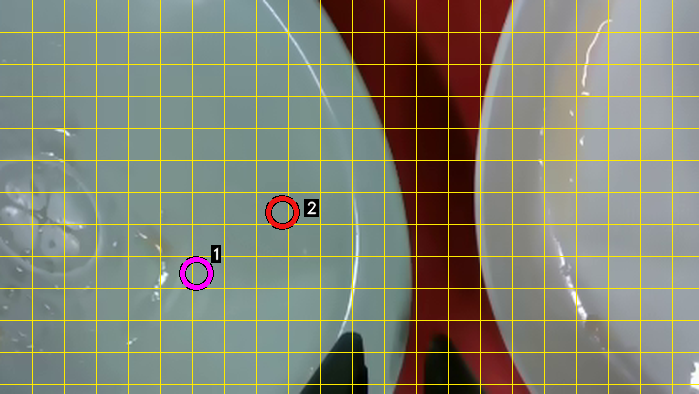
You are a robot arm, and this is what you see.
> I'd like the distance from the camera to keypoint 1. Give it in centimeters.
About 13.2 cm
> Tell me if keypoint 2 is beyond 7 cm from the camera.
Yes
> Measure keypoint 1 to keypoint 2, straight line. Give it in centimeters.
About 2.8 cm
